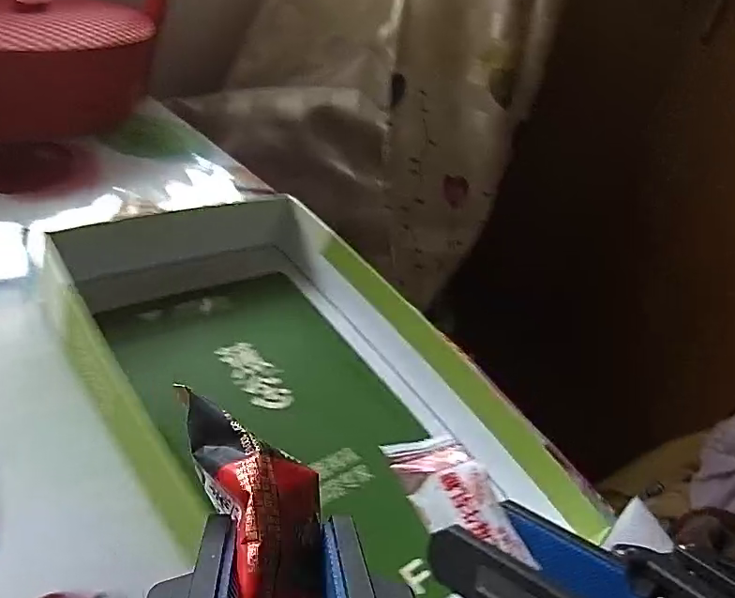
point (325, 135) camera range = 64.1 cm
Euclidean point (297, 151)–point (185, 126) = 20.5 cm
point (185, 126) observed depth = 44.6 cm
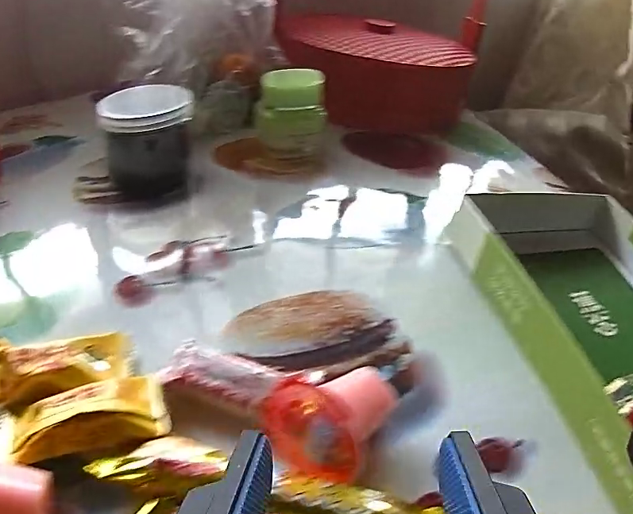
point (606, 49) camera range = 64.2 cm
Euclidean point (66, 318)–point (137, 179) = 13.0 cm
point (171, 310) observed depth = 25.0 cm
